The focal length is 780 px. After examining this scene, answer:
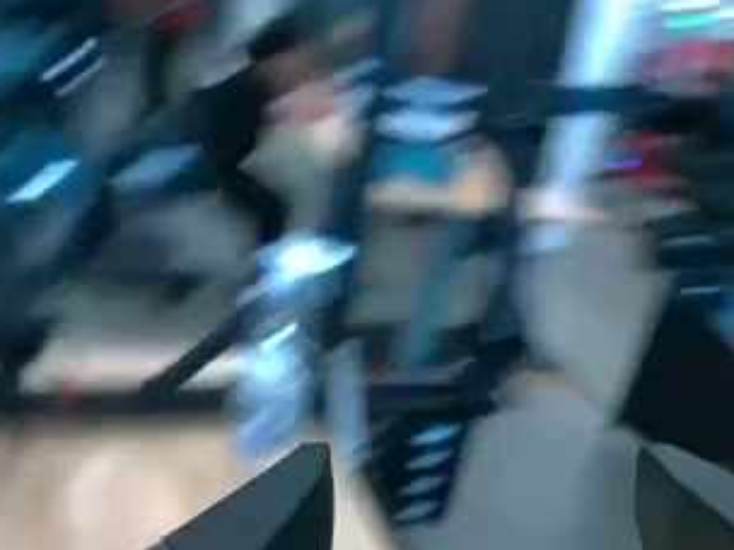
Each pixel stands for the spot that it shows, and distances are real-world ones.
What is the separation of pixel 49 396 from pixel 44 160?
1.612 ft

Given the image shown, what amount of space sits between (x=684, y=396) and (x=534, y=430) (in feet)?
1.854

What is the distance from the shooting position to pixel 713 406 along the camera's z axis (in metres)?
2.645

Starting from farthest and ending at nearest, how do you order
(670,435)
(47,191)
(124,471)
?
(670,435), (124,471), (47,191)

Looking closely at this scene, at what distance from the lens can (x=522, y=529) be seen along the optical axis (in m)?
2.306

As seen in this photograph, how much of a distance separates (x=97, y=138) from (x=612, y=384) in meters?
3.160

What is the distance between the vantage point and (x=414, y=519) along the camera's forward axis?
1119mm

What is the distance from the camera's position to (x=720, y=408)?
261.0 centimetres

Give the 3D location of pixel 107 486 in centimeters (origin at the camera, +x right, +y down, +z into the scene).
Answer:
(-26.5, 21.8, 80.4)

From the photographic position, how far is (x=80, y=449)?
2.807 ft

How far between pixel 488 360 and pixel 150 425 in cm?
45.5

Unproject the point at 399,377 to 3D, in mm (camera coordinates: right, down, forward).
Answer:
(49, 150, 1126)

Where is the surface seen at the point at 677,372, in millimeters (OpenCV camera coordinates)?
(1159, 364, 2827)

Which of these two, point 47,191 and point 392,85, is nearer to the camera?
point 47,191

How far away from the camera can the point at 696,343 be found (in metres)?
2.750

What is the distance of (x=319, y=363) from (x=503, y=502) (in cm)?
166.6

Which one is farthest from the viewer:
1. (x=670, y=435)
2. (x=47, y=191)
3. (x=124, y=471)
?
(x=670, y=435)

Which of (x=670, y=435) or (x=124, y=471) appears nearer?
(x=124, y=471)

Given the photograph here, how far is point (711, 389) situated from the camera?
8.747 ft

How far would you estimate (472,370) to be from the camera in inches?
43.35

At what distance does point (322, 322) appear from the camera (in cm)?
90.3

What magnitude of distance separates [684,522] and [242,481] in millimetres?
810
